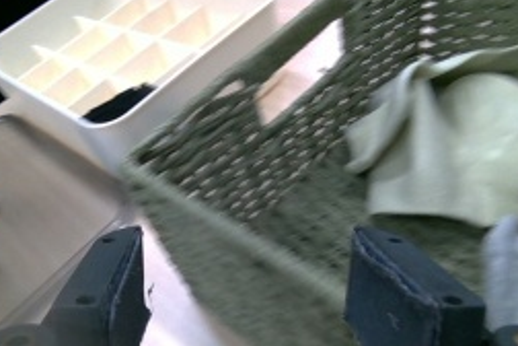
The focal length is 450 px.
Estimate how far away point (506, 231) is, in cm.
22.6
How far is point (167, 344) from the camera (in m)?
0.275
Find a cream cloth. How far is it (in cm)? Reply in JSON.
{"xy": [457, 141], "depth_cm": 25.7}
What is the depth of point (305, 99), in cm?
27.5
